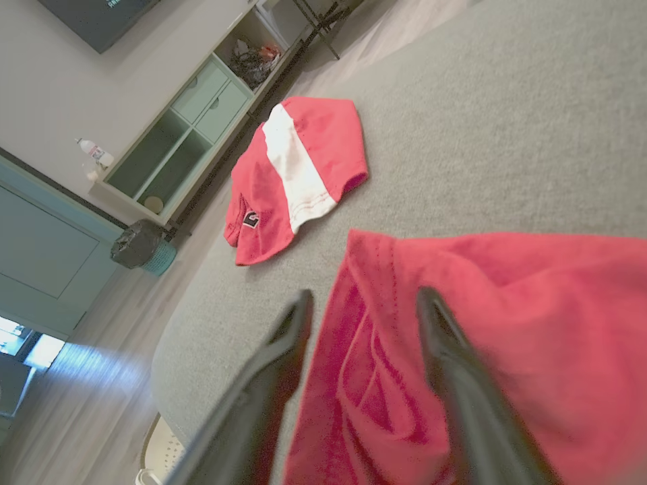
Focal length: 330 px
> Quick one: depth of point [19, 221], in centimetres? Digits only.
227.0
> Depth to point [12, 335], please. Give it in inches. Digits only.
96.7
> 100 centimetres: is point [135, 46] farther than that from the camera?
yes
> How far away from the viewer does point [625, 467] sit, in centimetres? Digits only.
7.3
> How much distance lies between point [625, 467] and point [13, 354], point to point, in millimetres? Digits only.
3364
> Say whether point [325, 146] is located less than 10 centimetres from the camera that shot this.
no
